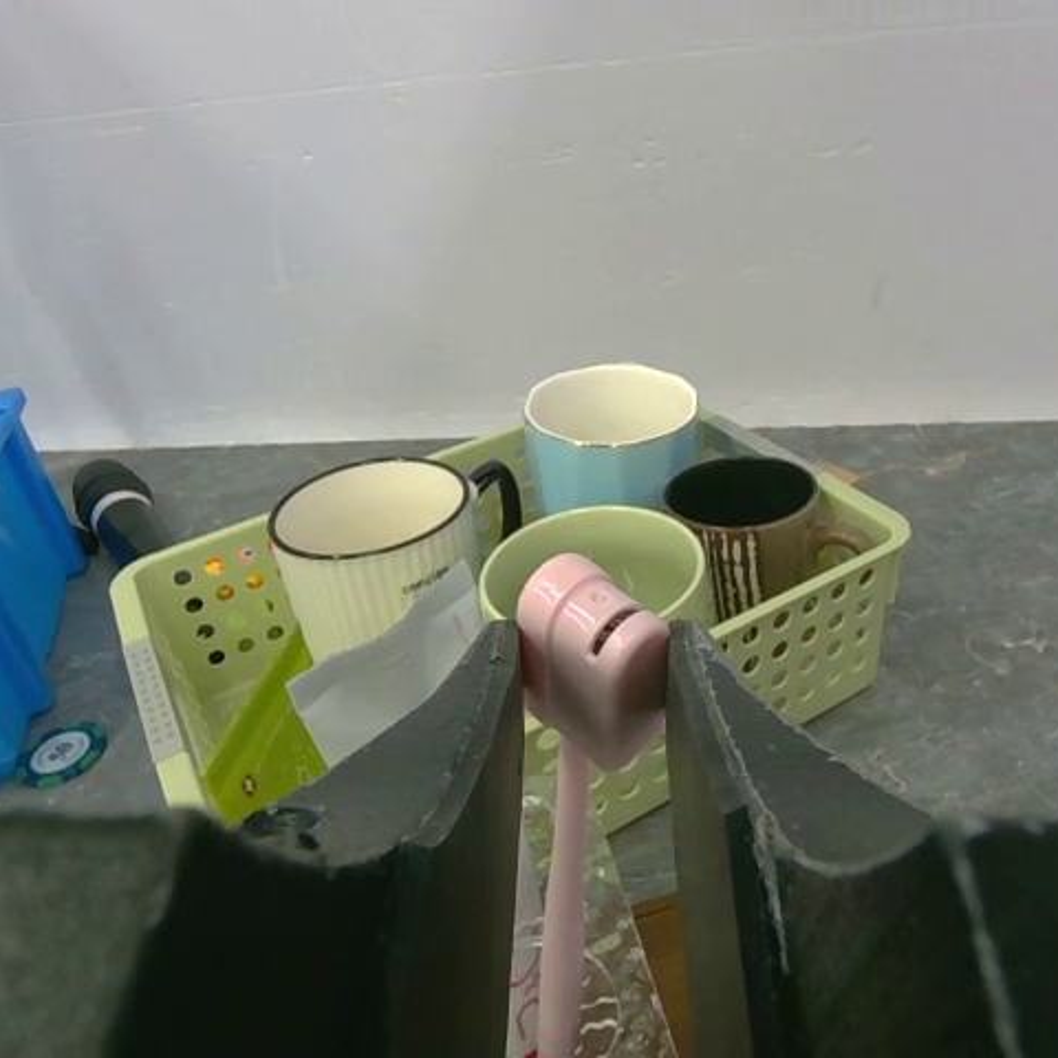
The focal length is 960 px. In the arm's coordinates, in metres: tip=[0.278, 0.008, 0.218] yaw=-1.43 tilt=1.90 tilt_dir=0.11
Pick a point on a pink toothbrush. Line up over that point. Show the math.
Pink toothbrush: at (596, 640)
Spot straight below the gripper: (597, 638)
Offset right in the picture: about 0.000 m
Offset up in the picture: about -0.012 m
Picture right, in the arm's axes = (cos(yaw), sin(yaw)) = (cos(-1.43), sin(-1.43)) = (0.140, -0.990)
Picture up, in the arm's axes = (-sin(yaw), cos(yaw)) = (0.990, 0.140)
Move = offset right * picture right + offset up * picture up = 0.000 * (0.140, -0.990) + (-0.012) * (0.990, 0.140) = (-0.012, -0.002) m
Goal = tip + move = (0.278, 0.008) + (-0.012, -0.002) = (0.266, 0.006) m
Length of the move = sqrt((-0.012)^2 + (-0.002)^2) = 0.012 m
Lined up before the move (within 0.02 m)? 0.012 < 0.02, so yes
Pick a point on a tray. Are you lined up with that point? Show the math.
Tray: at (201, 605)
Spot straight below the gripper: (597, 638)
Offset right in the picture: about -0.211 m
Offset up in the picture: about 0.246 m
Picture right, in the arm's axes = (cos(yaw), sin(yaw)) = (cos(-1.43), sin(-1.43)) = (0.140, -0.990)
Picture up, in the arm's axes = (-sin(yaw), cos(yaw)) = (0.990, 0.140)
Move = offset right * picture right + offset up * picture up = -0.211 * (0.140, -0.990) + 0.246 * (0.990, 0.140) = (0.214, 0.243) m
Goal = tip + move = (0.278, 0.008) + (0.214, 0.243) = (0.492, 0.251) m
Length of the move = sqrt(0.214^2 + 0.243^2) = 0.324 m
Lined up (within 0.02 m)? 0.324 >= 0.02, so no
